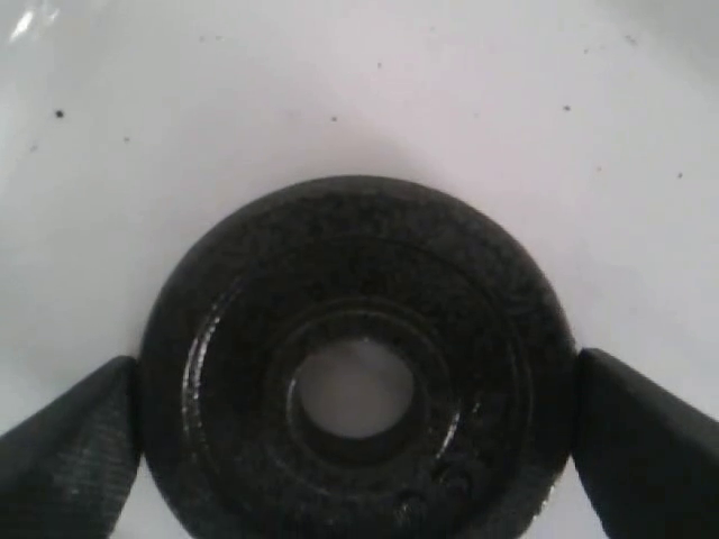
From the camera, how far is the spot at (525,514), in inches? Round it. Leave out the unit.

4

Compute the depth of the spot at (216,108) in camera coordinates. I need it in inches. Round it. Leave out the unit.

4

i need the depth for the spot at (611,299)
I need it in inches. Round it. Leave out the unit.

4

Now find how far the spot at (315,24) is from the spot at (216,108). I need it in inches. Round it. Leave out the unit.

1

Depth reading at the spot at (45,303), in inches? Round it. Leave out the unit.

4

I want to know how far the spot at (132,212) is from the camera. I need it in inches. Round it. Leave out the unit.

4

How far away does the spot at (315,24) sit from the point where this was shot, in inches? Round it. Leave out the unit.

4

